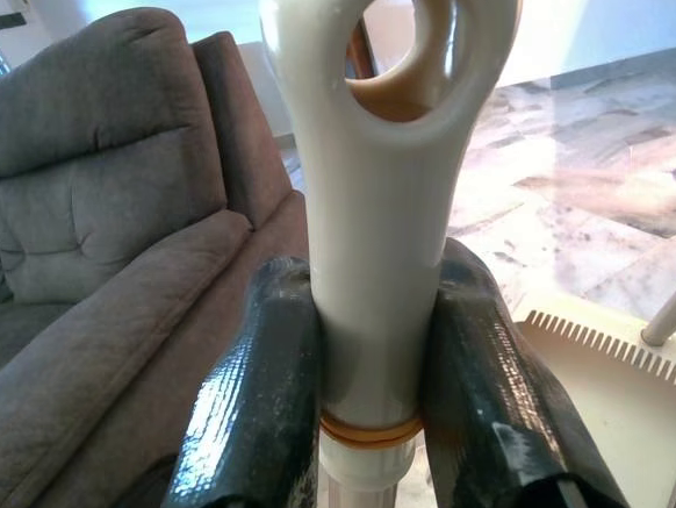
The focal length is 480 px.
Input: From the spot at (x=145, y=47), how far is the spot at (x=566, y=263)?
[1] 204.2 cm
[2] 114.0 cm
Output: [2]
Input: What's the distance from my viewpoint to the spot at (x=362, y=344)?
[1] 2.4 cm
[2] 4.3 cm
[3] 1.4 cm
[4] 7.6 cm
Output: [4]
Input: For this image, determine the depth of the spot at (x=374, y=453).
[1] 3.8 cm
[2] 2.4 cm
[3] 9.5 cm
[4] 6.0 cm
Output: [3]
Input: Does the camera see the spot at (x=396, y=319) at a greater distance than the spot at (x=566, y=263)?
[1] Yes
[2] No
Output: [2]
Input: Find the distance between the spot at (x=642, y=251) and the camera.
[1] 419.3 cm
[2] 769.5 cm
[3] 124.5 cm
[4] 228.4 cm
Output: [3]
